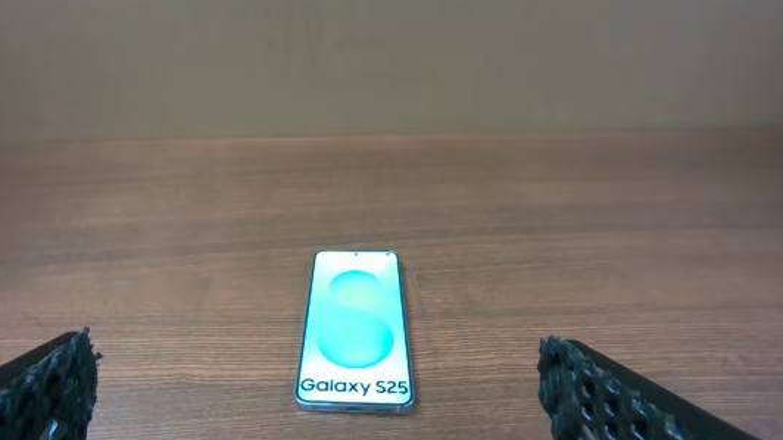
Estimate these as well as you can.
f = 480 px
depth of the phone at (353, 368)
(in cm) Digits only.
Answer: 29.3
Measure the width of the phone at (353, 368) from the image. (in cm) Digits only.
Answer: 6.9
